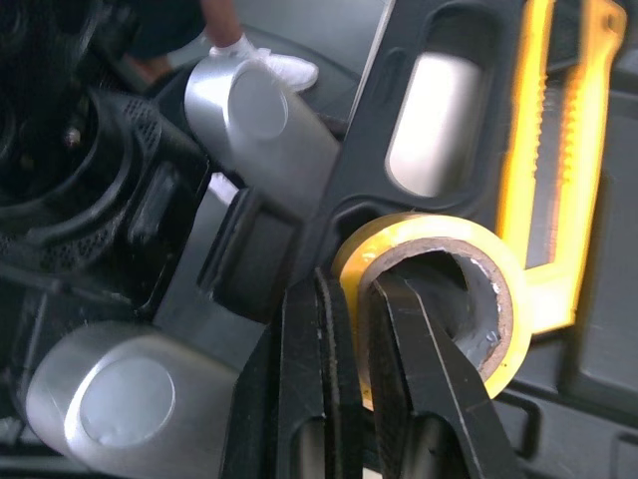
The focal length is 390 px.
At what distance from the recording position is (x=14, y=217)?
189 millimetres

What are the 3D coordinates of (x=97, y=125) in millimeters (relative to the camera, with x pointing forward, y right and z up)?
(196, -112, 58)

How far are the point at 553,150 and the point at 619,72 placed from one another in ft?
0.149

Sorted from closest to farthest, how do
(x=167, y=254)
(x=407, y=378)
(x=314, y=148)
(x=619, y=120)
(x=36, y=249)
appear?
(x=407, y=378)
(x=619, y=120)
(x=36, y=249)
(x=167, y=254)
(x=314, y=148)

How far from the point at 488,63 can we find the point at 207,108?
203mm

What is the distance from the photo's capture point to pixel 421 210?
0.120 metres

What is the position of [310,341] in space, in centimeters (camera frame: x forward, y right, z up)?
(6.8, -0.2, -1.8)

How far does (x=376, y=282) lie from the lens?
0.294 ft

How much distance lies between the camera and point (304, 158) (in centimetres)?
36.0

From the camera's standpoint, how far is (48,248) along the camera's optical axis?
0.210 metres

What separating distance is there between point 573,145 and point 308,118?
0.264 metres

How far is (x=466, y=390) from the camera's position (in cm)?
6.2

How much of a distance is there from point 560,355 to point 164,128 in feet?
0.778

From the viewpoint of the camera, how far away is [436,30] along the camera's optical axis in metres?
0.150

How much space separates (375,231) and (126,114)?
0.203m

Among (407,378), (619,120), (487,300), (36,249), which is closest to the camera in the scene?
(407,378)

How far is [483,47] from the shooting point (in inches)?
5.98

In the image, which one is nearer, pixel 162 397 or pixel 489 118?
pixel 489 118

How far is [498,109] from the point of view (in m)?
0.136

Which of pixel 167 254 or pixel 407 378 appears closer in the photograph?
pixel 407 378

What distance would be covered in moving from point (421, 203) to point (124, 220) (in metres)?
0.173

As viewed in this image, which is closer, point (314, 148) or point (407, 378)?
point (407, 378)

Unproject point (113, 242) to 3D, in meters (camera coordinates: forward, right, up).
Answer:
(0.217, -0.115, -0.002)
